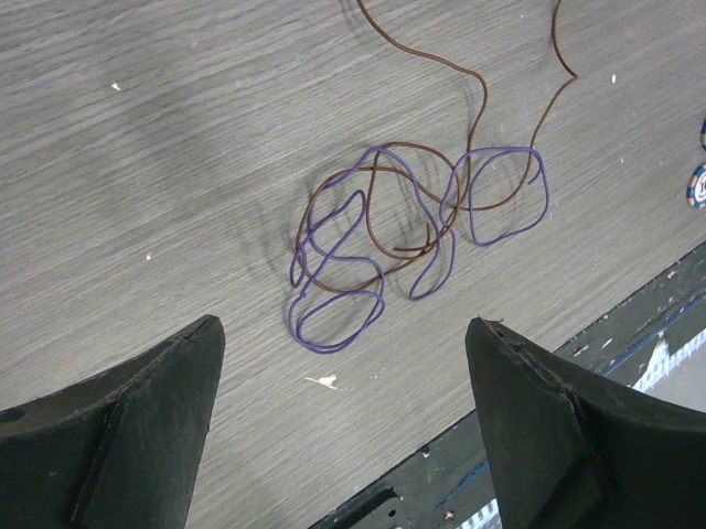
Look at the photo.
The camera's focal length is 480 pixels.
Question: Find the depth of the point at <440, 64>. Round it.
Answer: It's about 0.26m away.

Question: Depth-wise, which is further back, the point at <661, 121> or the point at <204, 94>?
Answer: The point at <661, 121> is further away.

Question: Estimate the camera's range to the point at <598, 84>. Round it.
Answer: 0.32m or so.

